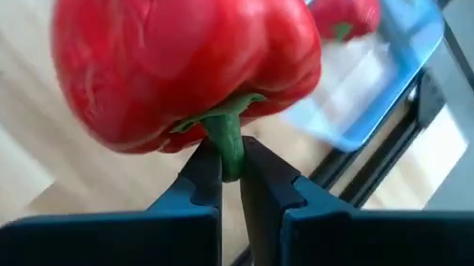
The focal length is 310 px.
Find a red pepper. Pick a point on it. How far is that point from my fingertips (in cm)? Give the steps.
Where the fingertips would meet: at (237, 150), depth ≈ 10.9 cm
Red pepper: at (185, 42), depth ≈ 7.2 cm
Forward = object depth - fingertip depth = 7.2 - 10.9 = -3.7 cm
Right of the fingertips ≈ -1.6 cm
Down from the fingertips ≈ -3.2 cm
Straight-line distance = √(forward² + right² + down²) = √((-3.7)² + (-1.6)² + (-3.2)²) = 5.1 cm
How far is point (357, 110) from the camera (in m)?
0.397
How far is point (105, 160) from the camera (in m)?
0.294
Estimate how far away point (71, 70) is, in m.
0.090
